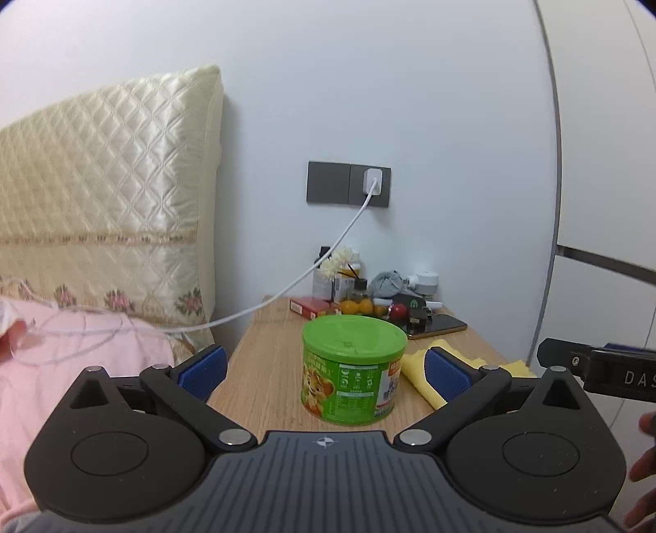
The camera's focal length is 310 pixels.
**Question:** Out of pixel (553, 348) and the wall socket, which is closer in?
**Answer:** pixel (553, 348)

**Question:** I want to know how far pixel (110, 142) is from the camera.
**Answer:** 0.435 meters

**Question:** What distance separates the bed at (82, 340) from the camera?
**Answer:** 0.357 meters

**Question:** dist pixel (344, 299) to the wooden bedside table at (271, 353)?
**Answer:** 0.236 meters

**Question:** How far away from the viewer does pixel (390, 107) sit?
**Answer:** 0.562 meters

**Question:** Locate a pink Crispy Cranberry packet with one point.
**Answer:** I don't see the pink Crispy Cranberry packet anywhere in the frame.

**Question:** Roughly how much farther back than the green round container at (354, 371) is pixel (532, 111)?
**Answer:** 0.313 meters

